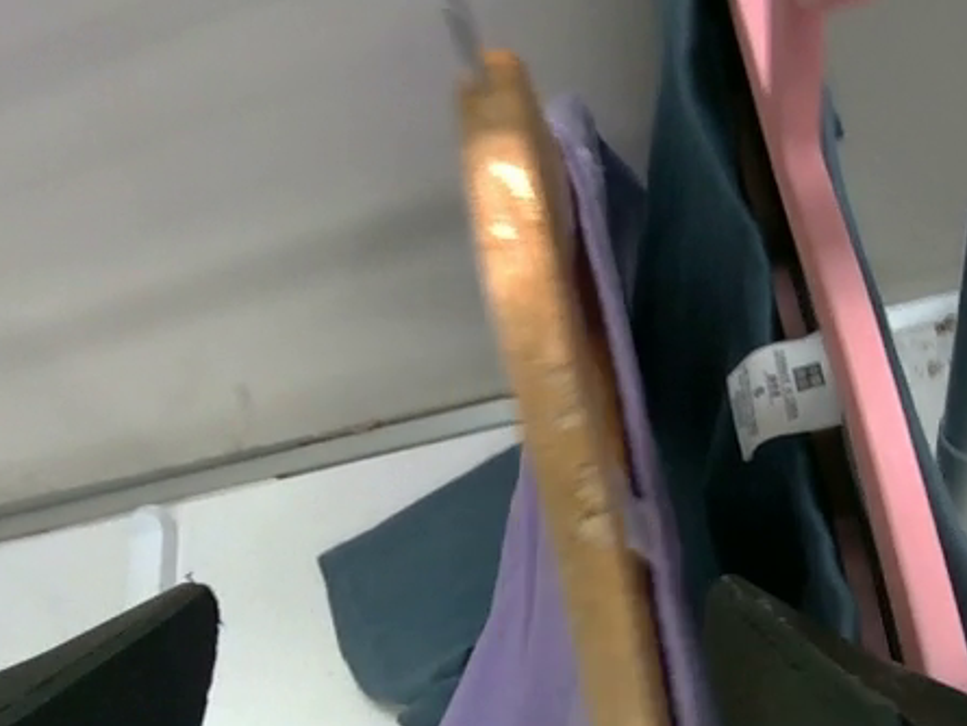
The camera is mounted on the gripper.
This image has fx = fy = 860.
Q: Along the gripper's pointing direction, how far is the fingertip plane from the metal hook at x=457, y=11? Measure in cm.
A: 35.4 centimetres
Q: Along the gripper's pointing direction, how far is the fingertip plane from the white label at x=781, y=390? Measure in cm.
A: 7.2 centimetres
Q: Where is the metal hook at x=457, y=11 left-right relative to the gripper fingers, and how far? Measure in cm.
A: 0.8 centimetres to the left
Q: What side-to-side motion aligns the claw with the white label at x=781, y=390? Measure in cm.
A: 7.8 centimetres to the right
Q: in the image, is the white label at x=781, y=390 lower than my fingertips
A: no
